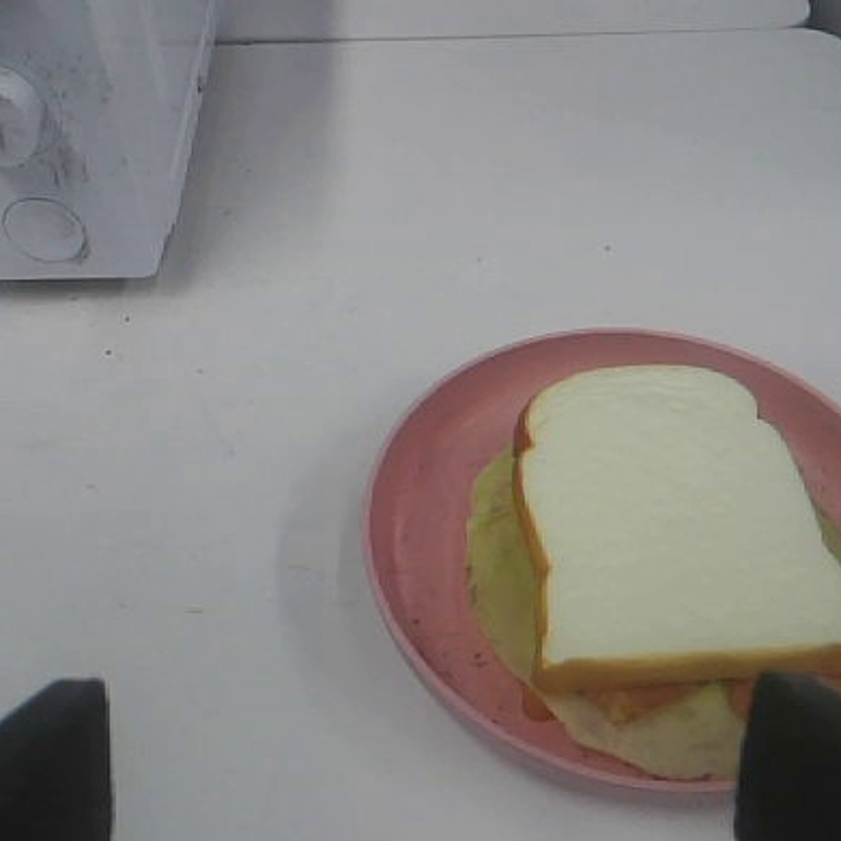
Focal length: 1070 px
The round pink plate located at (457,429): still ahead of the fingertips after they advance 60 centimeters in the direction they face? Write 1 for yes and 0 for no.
0
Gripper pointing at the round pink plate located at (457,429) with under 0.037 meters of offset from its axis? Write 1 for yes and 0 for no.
0
